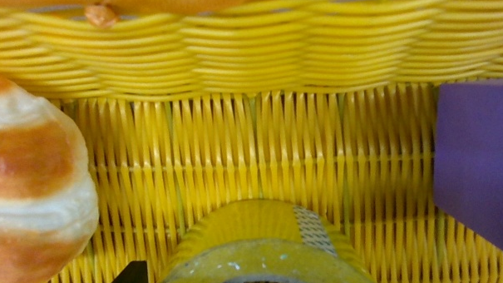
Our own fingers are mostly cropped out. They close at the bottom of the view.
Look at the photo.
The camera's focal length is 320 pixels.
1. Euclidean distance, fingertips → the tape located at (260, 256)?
52 mm from the fingertips.
